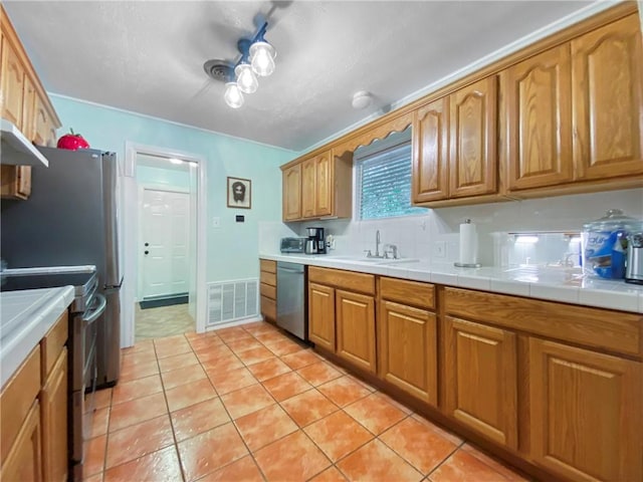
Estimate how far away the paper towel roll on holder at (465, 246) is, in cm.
173.4
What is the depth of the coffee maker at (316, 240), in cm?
321.5
